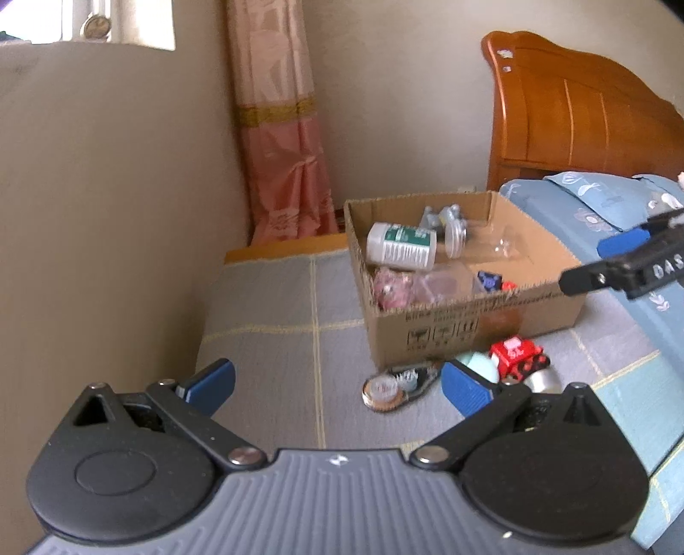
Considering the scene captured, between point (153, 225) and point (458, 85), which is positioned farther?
point (458, 85)

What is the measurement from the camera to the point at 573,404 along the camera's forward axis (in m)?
0.071

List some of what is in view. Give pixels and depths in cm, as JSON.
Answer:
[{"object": "red toy car", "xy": [517, 359], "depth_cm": 25.7}, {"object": "round keychain", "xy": [393, 385], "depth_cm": 27.3}, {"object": "pink curtain", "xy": [277, 149], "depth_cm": 81.6}, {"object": "green label", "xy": [402, 249], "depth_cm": 37.0}, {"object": "cardboard box", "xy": [453, 328], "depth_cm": 27.3}, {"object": "orange wooden headboard", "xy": [576, 111], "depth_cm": 90.5}]

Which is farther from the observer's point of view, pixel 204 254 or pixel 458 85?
pixel 458 85

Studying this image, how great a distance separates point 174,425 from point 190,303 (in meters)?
0.425

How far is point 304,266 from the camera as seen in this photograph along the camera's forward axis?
445 millimetres

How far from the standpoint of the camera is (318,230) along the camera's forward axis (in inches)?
37.57

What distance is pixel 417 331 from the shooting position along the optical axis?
0.268m

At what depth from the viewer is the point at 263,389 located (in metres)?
0.284

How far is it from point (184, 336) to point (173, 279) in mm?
82

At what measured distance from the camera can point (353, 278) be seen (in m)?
0.421

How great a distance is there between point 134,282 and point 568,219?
3.556 ft

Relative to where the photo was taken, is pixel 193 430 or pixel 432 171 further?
pixel 432 171

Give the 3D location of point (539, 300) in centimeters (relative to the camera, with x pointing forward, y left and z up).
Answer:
(26.9, -19.8, -1.4)

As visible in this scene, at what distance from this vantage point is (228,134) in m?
0.722

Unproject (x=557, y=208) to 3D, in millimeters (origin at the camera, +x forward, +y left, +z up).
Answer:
(840, -717, 254)

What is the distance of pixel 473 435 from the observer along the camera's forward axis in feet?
0.208

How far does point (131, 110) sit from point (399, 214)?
15.95 inches
